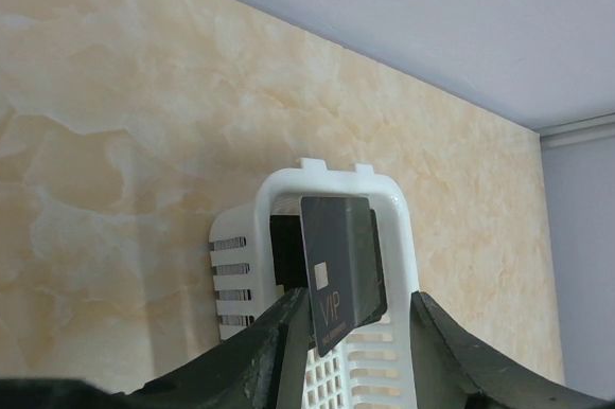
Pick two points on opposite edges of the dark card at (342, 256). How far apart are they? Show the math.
Actual size ~ 5.5 cm
Endpoints: (336, 196), (351, 330)
Apparent size = sqrt((351 - 336)**2 + (330 - 196)**2) = 135 px
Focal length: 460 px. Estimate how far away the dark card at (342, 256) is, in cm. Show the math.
Distance from the camera = focal length * actual size / apparent size = 460 * 5.5 / 135 = 18.7 cm
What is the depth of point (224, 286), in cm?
17.7
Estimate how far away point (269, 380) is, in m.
0.089
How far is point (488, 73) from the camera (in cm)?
39.5
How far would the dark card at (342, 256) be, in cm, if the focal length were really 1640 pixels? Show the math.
Distance from the camera = focal length * actual size / apparent size = 1640 * 5.5 / 135 = 66.8 cm
